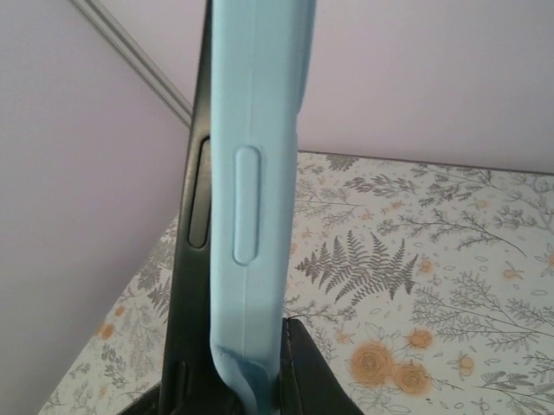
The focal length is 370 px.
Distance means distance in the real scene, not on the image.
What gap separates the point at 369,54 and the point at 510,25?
0.133 metres

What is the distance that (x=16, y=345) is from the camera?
61.2 centimetres

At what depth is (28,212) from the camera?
591 mm

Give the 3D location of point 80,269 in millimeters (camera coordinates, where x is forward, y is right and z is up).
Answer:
(667, -365, -114)

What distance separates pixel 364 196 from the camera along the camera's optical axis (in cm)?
51.8

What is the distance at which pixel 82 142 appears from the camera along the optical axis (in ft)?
2.076

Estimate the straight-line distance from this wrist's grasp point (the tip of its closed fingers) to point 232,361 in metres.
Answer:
0.036

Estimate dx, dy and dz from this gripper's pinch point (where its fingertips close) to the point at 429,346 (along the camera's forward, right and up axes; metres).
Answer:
(0.273, 0.152, -0.101)

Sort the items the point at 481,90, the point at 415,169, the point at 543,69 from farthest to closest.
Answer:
the point at 415,169
the point at 481,90
the point at 543,69

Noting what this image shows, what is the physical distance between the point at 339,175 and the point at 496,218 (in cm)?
21.9

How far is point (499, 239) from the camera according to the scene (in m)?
0.396

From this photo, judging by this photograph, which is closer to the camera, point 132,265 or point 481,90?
point 481,90

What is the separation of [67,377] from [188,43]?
1.932 feet

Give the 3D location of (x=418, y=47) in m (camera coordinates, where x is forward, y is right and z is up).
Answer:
(0.364, 0.136, 0.155)

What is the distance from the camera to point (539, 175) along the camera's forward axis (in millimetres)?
412

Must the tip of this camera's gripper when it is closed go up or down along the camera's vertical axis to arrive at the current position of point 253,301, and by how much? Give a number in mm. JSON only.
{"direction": "up", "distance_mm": 20}

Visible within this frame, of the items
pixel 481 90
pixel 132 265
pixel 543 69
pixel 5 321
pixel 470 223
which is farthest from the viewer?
pixel 132 265

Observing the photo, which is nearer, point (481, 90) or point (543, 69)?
point (543, 69)

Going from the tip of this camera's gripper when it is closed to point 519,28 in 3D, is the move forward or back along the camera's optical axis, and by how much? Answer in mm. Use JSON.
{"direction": "forward", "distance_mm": 208}

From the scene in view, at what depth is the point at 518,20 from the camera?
298mm

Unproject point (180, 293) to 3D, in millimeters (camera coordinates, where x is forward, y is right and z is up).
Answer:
(62, -16, -15)

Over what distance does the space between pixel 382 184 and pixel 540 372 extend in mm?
272

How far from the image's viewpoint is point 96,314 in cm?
70.4

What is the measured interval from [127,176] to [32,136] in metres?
0.173

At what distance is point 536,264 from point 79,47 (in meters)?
0.702

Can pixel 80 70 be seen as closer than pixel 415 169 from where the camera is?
No

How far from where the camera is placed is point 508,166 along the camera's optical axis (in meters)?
0.440
